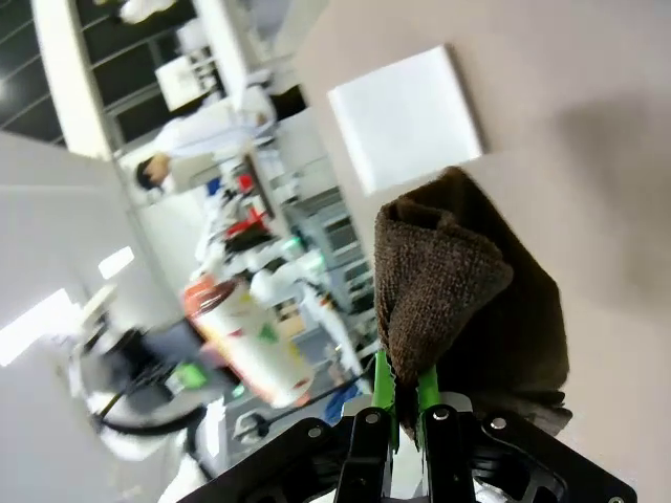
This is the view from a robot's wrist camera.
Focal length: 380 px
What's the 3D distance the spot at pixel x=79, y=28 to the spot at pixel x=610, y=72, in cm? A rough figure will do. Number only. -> 658
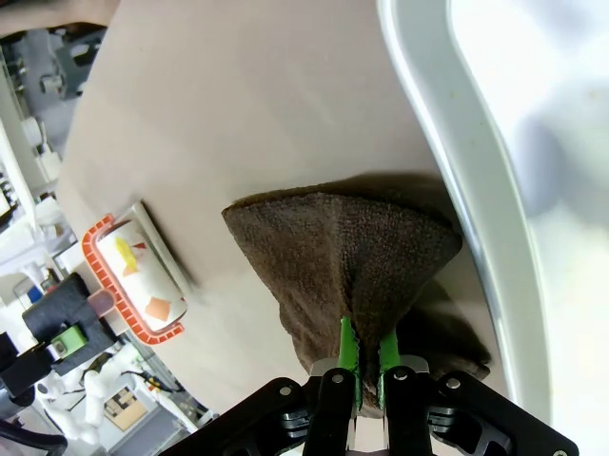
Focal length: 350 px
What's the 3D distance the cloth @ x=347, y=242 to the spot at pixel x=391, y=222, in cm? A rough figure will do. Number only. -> 2
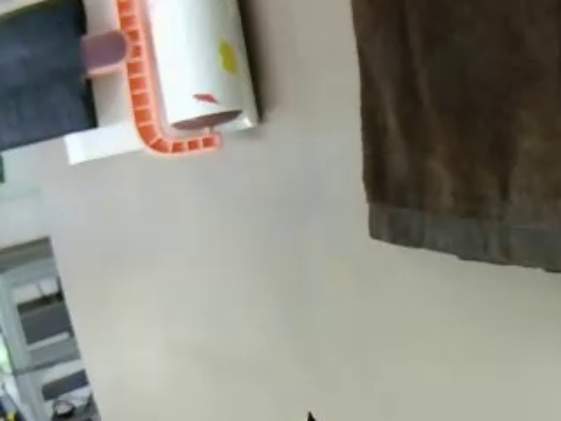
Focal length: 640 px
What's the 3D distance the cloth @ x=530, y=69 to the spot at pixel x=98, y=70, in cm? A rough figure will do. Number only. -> 22
